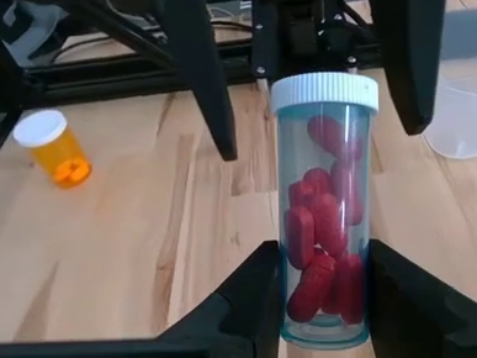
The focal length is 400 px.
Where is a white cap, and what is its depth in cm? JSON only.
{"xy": [322, 85], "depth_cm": 9.2}
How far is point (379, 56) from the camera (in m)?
0.471
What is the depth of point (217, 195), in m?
0.365
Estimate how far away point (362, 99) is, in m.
0.094
